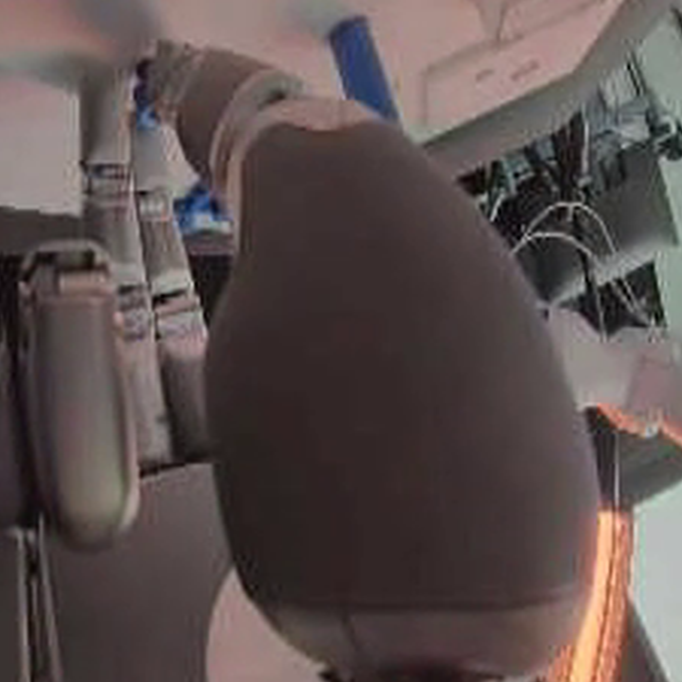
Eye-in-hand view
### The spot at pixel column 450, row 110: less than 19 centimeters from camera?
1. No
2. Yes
1. No

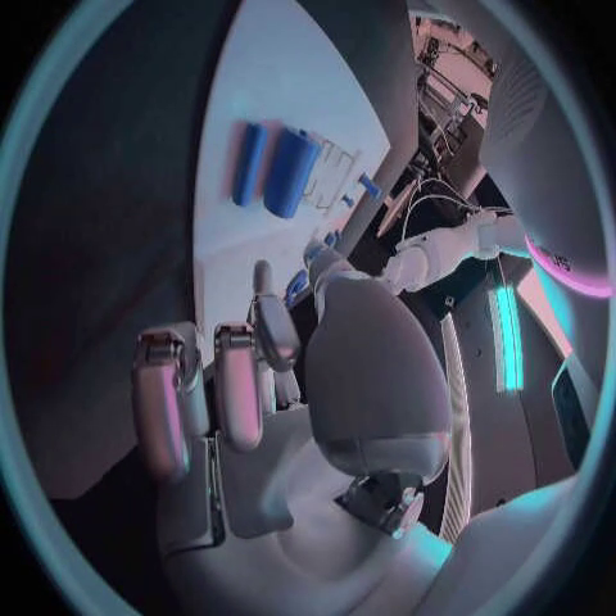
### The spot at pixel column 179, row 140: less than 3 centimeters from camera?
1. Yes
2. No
2. No

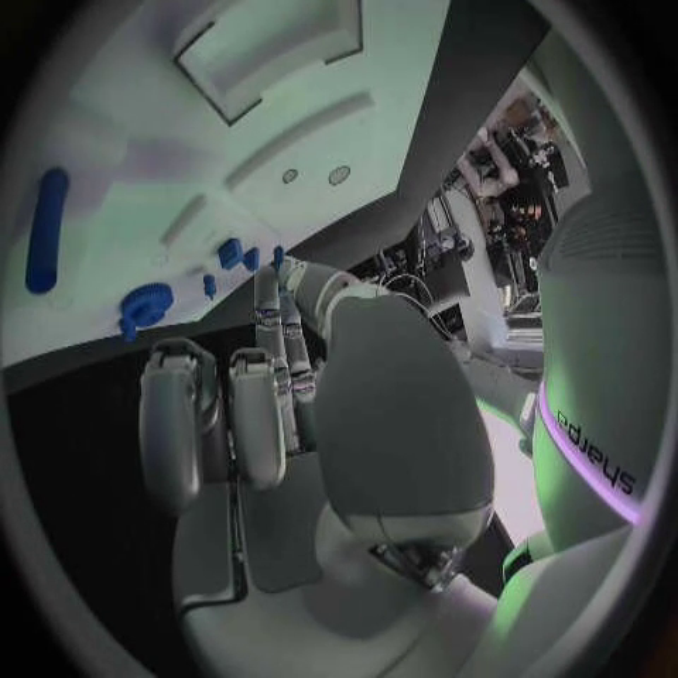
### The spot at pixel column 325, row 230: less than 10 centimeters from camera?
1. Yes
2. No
2. No

